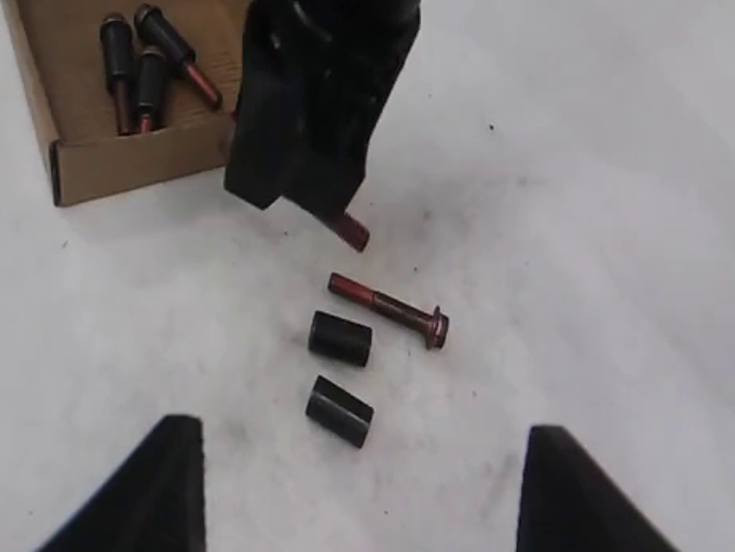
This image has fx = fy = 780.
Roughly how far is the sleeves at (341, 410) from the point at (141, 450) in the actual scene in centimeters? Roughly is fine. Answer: 24 cm.
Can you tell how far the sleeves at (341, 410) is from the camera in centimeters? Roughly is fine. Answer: 34 cm.
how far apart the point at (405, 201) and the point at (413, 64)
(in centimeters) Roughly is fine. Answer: 11 cm.
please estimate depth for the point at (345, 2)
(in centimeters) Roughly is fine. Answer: 24 cm.
